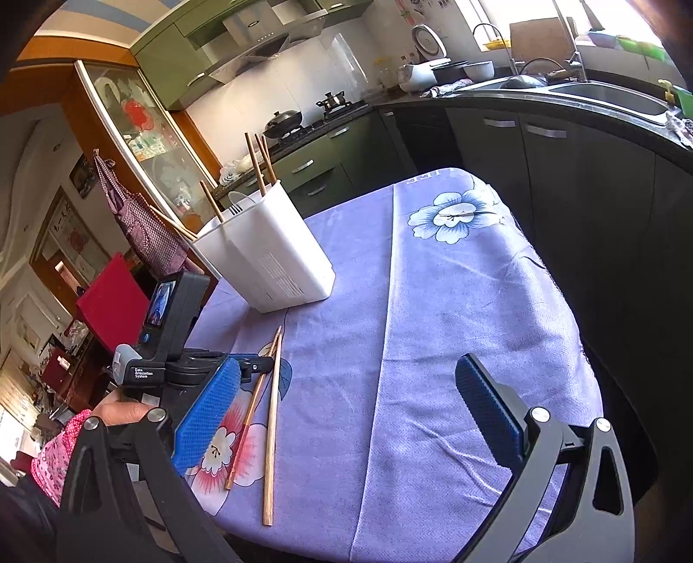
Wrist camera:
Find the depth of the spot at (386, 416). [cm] 20.0 centimetres.
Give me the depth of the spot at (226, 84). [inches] Around 62.4 inches.
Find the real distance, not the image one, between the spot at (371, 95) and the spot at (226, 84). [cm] Estimated: 123.3 centimetres.
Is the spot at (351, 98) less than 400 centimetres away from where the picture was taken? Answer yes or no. yes
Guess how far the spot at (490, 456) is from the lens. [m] I'd say 0.137 metres.
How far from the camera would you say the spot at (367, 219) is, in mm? Looks like 457 millimetres.
